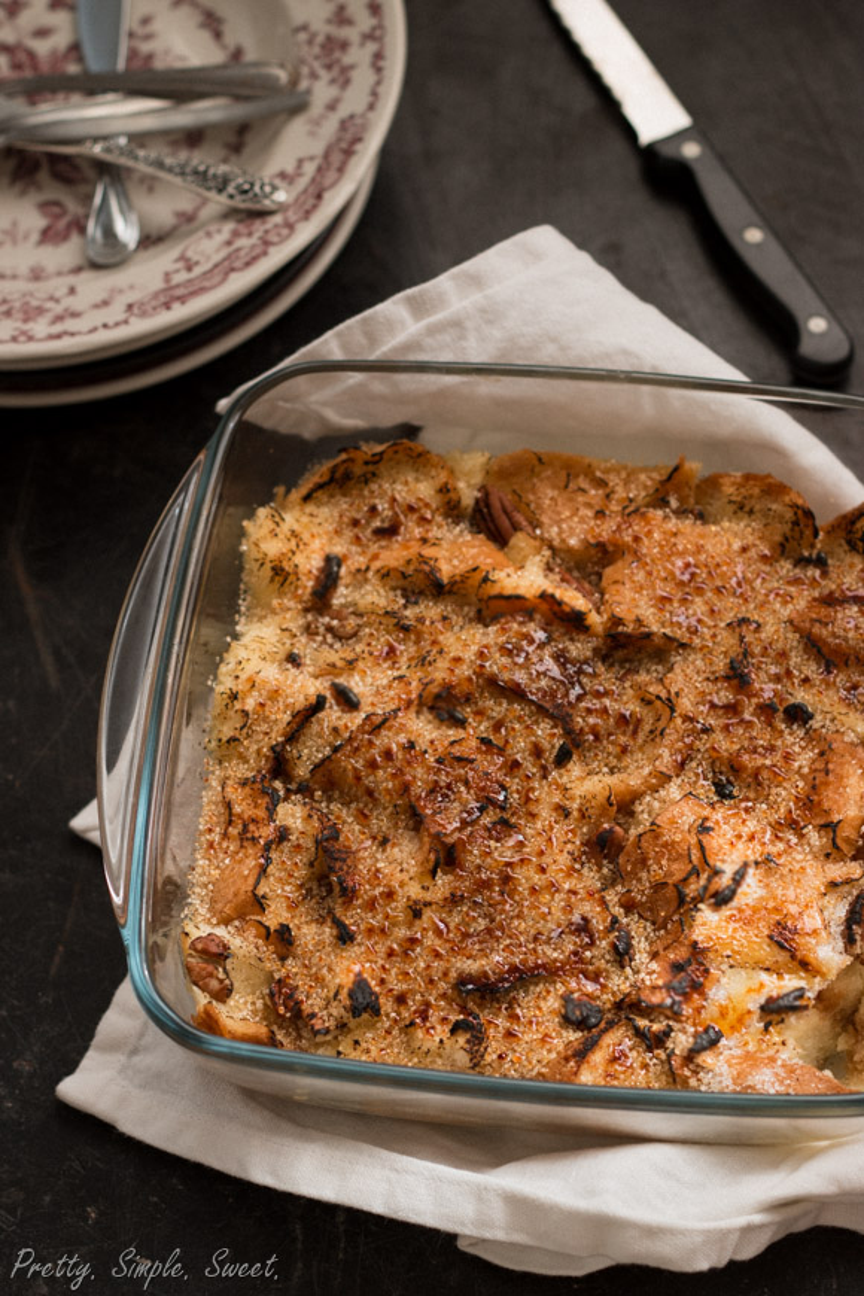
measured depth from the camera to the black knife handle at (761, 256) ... 66 centimetres.
